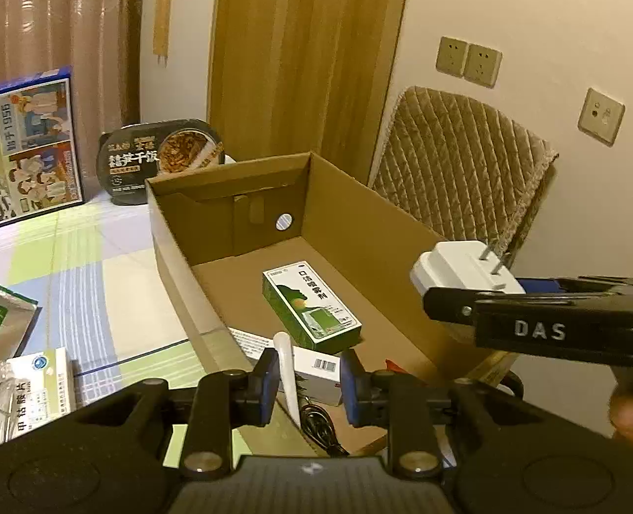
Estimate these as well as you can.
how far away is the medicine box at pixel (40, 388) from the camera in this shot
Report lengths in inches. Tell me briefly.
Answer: From the lens, the medicine box at pixel (40, 388) is about 9.6 inches away.
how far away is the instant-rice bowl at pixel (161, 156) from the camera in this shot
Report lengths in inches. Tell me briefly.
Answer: From the lens, the instant-rice bowl at pixel (161, 156) is about 21.0 inches away.
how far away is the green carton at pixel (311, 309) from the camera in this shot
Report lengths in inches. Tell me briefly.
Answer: From the lens, the green carton at pixel (311, 309) is about 14.6 inches away.
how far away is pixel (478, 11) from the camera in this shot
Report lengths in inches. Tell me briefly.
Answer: From the lens, pixel (478, 11) is about 25.2 inches away.
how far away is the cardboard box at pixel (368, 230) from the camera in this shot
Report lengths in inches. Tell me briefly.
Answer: From the lens, the cardboard box at pixel (368, 230) is about 16.0 inches away.
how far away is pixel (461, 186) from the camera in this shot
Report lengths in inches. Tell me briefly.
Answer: From the lens, pixel (461, 186) is about 29.8 inches away.
